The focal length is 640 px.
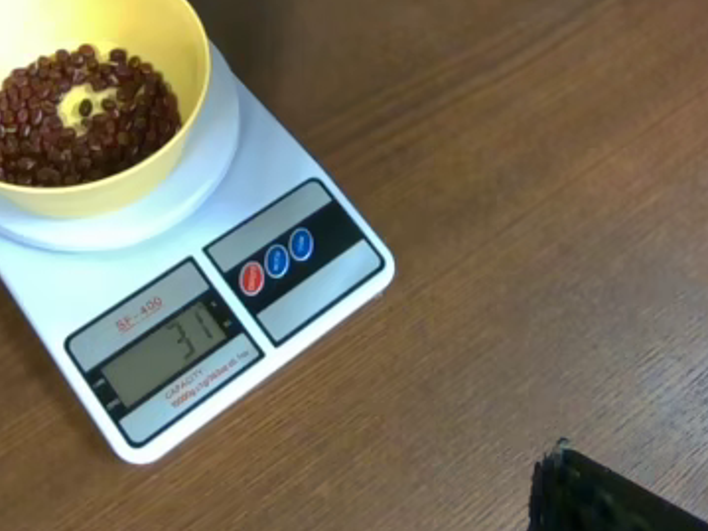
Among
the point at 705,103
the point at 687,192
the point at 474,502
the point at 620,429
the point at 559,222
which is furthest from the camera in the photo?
the point at 705,103

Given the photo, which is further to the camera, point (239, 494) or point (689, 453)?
point (689, 453)

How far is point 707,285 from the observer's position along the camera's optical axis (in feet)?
1.18

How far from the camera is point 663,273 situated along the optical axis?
0.36 m

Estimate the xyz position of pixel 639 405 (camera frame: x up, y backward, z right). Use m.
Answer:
(-0.065, -0.325, 0.131)

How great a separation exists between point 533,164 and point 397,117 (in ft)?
0.26

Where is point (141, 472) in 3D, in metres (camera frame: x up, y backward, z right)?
(-0.088, -0.263, -0.091)

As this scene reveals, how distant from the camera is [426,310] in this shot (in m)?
0.32

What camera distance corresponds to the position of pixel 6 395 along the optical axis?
10.33 inches

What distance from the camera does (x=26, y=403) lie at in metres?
0.26

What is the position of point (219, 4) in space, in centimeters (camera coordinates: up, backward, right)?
(15.9, -37.8, -8.2)

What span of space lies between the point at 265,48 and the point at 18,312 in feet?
0.67

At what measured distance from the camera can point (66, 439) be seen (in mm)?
261

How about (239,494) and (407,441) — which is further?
(407,441)

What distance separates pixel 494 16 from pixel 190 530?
34.3 centimetres

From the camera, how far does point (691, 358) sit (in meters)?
0.34

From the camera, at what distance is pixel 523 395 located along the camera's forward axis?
0.32 m

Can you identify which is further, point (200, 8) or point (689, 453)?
point (200, 8)

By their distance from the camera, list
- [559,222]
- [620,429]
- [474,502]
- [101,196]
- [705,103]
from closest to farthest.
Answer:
[101,196] < [474,502] < [620,429] < [559,222] < [705,103]

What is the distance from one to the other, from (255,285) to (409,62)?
0.18m

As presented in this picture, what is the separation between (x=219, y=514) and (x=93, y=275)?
11.6 centimetres

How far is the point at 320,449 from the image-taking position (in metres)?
0.28

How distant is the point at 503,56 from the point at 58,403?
31.7 centimetres
